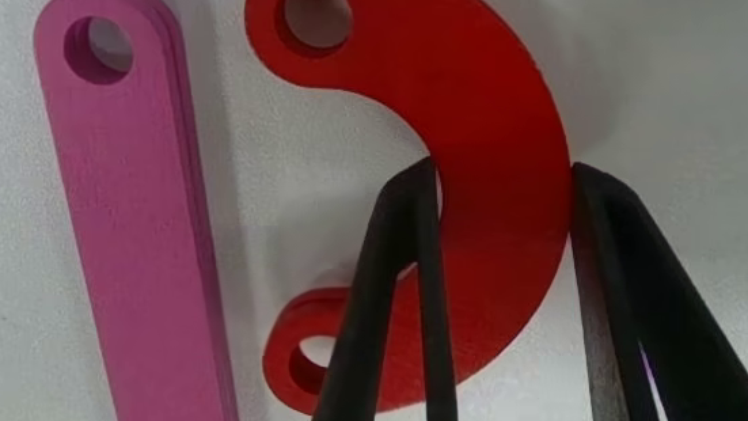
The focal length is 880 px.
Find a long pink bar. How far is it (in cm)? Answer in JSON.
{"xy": [117, 112], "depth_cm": 11.9}
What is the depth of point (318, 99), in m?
0.125
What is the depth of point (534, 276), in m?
0.124
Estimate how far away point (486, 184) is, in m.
0.119
